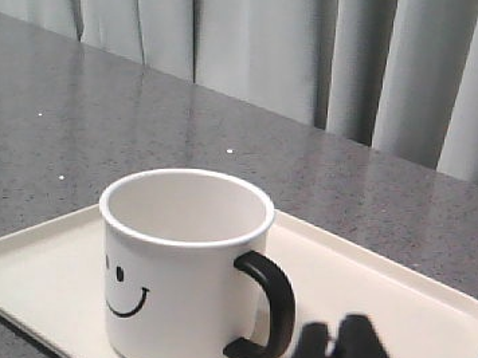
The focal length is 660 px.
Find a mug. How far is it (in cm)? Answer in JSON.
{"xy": [188, 267], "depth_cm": 32.6}
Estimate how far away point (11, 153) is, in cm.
59.2
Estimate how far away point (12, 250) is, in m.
0.448
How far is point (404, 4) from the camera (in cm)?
67.8
